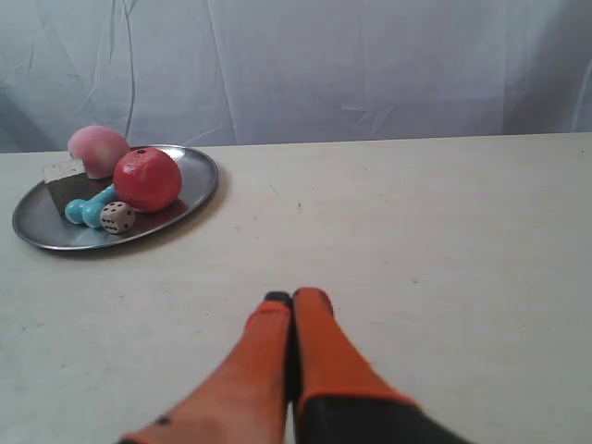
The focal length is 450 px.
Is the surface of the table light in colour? Yes, the table has a light-coloured surface.
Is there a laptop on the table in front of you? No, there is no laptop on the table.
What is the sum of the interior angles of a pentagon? The interior angles of a pentagon add up to 540 degrees.
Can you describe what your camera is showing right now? A round metal tray holding a red ball-like object, a pink rounded object, a teal bone-shaped item, a small speckled ball and a dark block with a pale top sits at the left of a light-coloured table, with a pale sheet behind it and orange and black gripper fingers in the foreground.
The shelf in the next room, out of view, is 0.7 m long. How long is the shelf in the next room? The shelf in the next room is 0.7 m long.
The surface at 267,21 is further than the surface at 282,264 by how much? Answer in cm. 24.6 centimetres.
how far away is the surface at 229,203 from the plate @ 199,185
Answer in cm. 7.1 centimetres.
